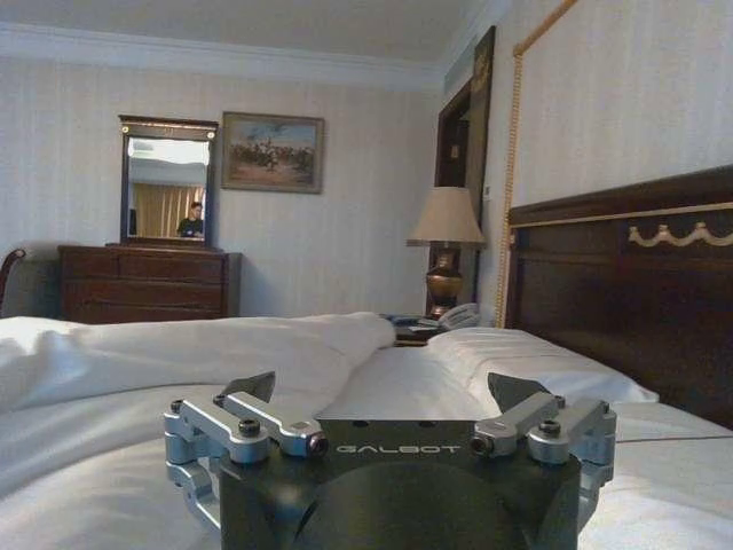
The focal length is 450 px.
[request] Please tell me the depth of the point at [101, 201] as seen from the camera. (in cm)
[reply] 350.1 centimetres
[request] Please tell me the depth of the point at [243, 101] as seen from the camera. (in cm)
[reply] 352.8 centimetres
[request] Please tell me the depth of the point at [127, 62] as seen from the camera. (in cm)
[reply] 343.3 centimetres
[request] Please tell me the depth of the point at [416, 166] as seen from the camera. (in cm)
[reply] 367.6 centimetres
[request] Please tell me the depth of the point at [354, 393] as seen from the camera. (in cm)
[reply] 123.6 centimetres
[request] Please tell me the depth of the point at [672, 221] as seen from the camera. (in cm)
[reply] 107.2 centimetres
